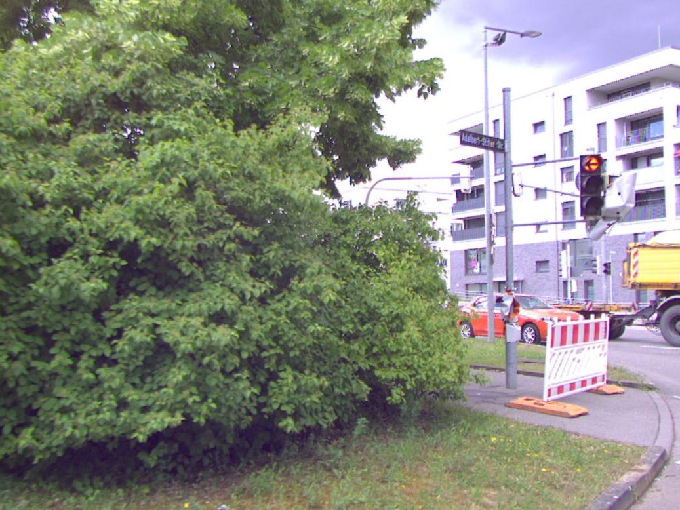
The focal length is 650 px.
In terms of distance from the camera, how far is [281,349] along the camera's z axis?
5132 mm

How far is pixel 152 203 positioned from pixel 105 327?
0.93 m

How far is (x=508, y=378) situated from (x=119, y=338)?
7121mm

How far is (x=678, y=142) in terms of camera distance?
50749mm

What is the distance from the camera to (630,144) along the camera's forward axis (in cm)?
5362

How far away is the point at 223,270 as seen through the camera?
509cm

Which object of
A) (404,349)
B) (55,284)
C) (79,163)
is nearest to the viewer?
(55,284)

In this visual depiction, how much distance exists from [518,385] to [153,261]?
258 inches

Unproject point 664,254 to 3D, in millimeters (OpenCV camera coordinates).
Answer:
(8524, -4, 18500)

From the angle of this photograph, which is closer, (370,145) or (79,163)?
(79,163)

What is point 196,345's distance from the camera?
14.4ft

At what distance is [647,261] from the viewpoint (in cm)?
1885

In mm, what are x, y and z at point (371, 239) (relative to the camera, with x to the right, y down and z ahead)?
(349, -169, 7779)

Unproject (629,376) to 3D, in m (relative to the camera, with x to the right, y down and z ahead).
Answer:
(4.40, 1.82, 10.56)

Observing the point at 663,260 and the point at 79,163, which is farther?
the point at 663,260

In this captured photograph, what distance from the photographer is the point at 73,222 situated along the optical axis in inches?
175

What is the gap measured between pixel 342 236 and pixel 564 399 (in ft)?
10.9

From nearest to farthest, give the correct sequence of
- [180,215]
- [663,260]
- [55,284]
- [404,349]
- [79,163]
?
[55,284]
[180,215]
[79,163]
[404,349]
[663,260]

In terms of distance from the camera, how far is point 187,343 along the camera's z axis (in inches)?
166

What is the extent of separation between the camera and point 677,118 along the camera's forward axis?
50.8m

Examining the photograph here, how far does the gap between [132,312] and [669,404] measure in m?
7.15

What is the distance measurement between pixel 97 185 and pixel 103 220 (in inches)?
14.3
